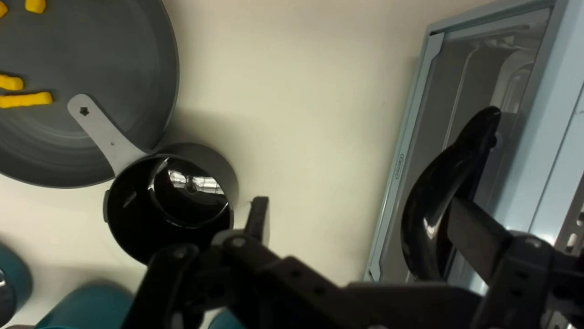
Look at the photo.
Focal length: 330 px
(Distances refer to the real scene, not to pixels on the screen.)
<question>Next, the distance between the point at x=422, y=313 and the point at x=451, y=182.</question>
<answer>126 millimeters</answer>
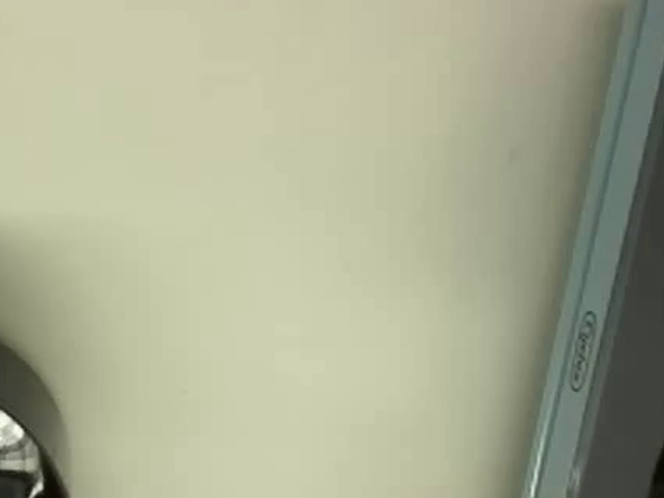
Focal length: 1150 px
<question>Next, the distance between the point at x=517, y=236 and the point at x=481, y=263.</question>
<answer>15 millimeters</answer>
